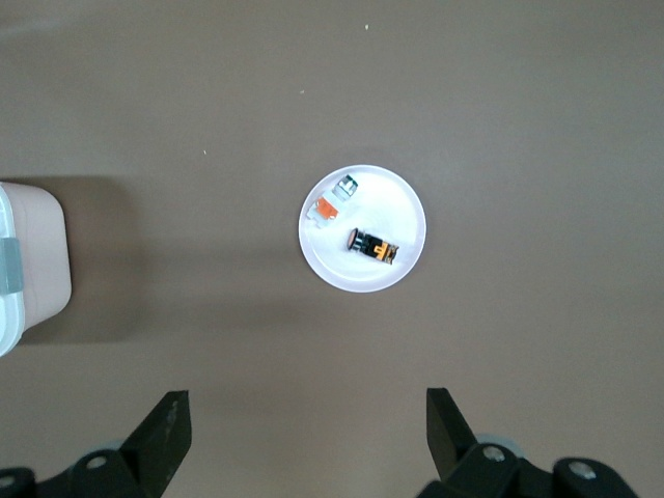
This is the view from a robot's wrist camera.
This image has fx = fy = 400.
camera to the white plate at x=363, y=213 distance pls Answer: It's roughly 23.5 in from the lens.
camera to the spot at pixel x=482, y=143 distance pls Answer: It's roughly 22.9 in from the lens.
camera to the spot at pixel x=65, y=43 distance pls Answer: It's roughly 22.7 in from the lens.
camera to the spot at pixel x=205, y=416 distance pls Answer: It's roughly 25.1 in from the lens.
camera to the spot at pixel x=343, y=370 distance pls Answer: It's roughly 24.6 in from the lens.
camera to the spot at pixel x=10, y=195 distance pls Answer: It's roughly 19.4 in from the lens.
